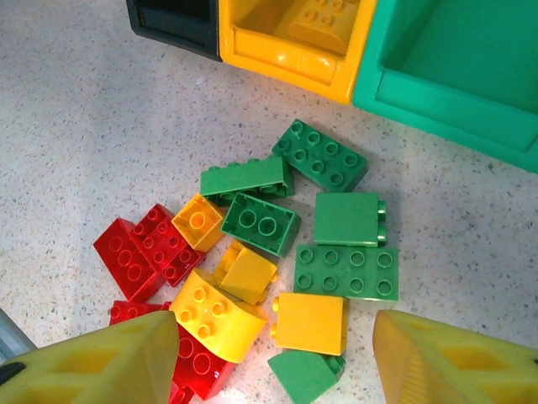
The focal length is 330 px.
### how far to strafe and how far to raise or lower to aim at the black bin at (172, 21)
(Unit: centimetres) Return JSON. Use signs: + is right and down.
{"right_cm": -9.0, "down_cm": -9.1}

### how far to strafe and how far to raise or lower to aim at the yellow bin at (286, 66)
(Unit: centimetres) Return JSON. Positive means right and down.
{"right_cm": 1.0, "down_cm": -5.7}

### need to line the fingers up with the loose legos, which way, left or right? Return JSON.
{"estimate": "right"}

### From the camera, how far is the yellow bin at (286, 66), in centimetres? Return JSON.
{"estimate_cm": 24.3}

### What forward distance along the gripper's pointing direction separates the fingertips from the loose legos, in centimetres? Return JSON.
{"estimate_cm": 9.6}

